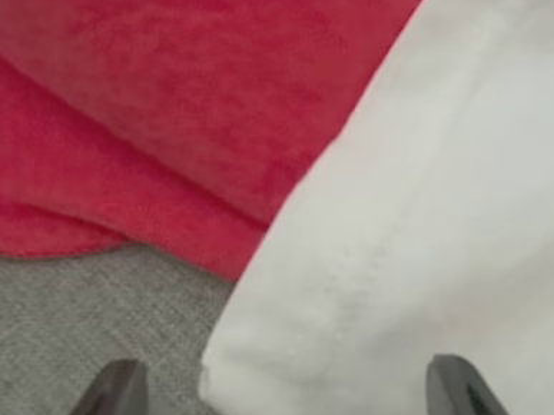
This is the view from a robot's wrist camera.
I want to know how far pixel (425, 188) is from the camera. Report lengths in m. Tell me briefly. From where the picture was taken, pixel (425, 188) is about 0.119m away.
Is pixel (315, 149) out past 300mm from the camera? No.
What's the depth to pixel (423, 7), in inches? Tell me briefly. The distance between the lens and pixel (423, 7) is 5.2in.
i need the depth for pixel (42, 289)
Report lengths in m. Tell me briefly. From the viewpoint of this photo, pixel (42, 289) is 0.129m away.
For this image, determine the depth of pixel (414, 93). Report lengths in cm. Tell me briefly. Relative to the camera, pixel (414, 93) sits at a depth of 12.8cm.
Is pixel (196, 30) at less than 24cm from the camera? Yes.
